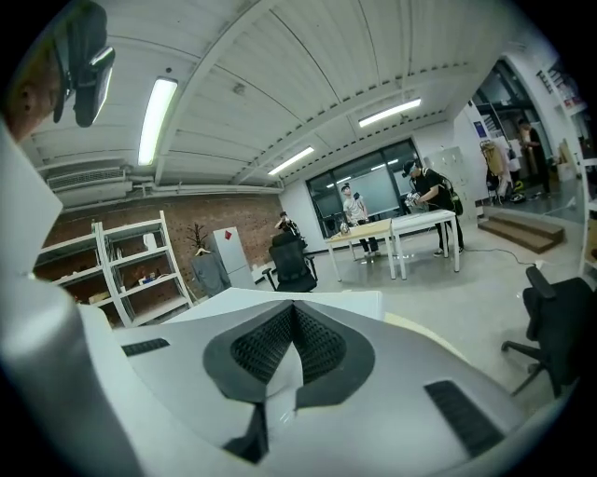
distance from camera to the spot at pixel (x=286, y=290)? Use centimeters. Looks like 176.9 cm.
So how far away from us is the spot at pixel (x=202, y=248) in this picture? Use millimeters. Depth: 2336 mm.
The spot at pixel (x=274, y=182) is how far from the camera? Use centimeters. I'd say 474.4 cm.
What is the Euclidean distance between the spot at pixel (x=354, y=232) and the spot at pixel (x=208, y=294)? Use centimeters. 272.4 cm or so.
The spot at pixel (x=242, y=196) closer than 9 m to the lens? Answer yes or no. yes
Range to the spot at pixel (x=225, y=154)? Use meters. 2.393 m from the camera.
